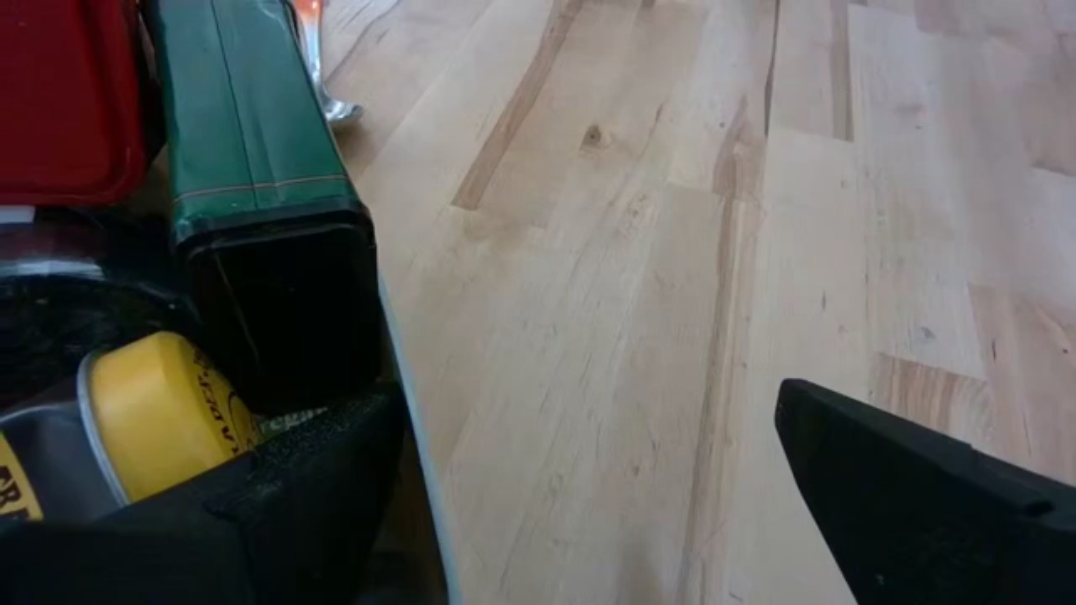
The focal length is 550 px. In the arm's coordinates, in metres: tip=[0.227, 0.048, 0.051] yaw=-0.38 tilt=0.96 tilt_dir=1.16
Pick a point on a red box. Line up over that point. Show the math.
Red box: at (61, 84)
Going straight down, the gripper lands at: (566, 498)
Offset right in the picture: about -0.086 m
Offset up in the picture: about 0.028 m
Picture right, in the arm's axes = (cos(yaw), sin(yaw)) = (cos(-0.38), sin(-0.38)) = (0.929, -0.371)
Picture up, in the arm's axes = (-sin(yaw), cos(yaw)) = (0.371, 0.929)
Move = offset right * picture right + offset up * picture up = -0.086 * (0.929, -0.371) + 0.028 * (0.371, 0.929) = (-0.070, 0.058) m
Goal = tip + move = (0.227, 0.048) + (-0.070, 0.058) = (0.157, 0.106) m
Distance to move = sqrt((-0.070)^2 + 0.058^2) = 0.091 m
Lined up before moving (within 0.02 m)? 0.091 >= 0.02, so no
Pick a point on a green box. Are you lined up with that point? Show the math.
Green box: at (253, 136)
Going straight down, the gripper lands at: (566, 498)
Offset right in the picture: about -0.056 m
Offset up in the picture: about 0.023 m
Picture right, in the arm's axes = (cos(yaw), sin(yaw)) = (cos(-0.38), sin(-0.38)) = (0.929, -0.371)
Picture up, in the arm's axes = (-sin(yaw), cos(yaw)) = (0.371, 0.929)
Move = offset right * picture right + offset up * picture up = -0.056 * (0.929, -0.371) + 0.023 * (0.371, 0.929) = (-0.043, 0.042) m
Goal = tip + move = (0.227, 0.048) + (-0.043, 0.042) = (0.184, 0.090) m
Distance to move = sqrt((-0.043)^2 + 0.042^2) = 0.060 m
Lined up (within 0.02 m)? 0.060 >= 0.02, so no
